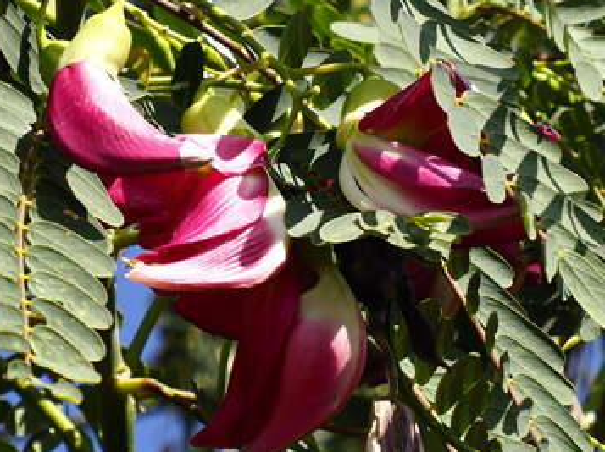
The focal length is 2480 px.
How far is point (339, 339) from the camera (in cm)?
65.2
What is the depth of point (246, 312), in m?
0.658
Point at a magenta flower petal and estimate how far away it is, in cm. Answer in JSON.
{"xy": [255, 361], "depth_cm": 65.3}
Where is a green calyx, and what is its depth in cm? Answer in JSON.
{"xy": [95, 43], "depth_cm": 67.6}
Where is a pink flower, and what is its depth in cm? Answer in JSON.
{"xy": [173, 187], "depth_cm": 66.2}
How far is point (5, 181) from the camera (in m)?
0.674
